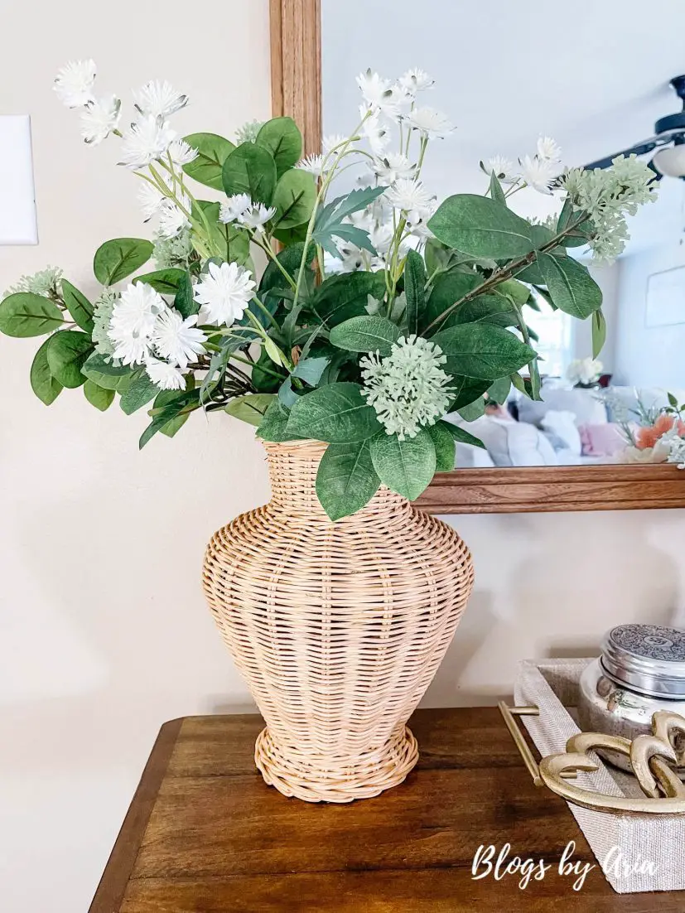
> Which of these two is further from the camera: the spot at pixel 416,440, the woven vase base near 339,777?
Between the spot at pixel 416,440 and the woven vase base near 339,777, the more distant from the lens is the woven vase base near 339,777.
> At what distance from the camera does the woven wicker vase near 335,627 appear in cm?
The distance from the camera to the woven wicker vase near 335,627 is 76.7 cm.
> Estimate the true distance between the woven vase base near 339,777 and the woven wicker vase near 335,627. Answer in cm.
The distance from the woven vase base near 339,777 to the woven wicker vase near 335,627 is 17.7 cm.
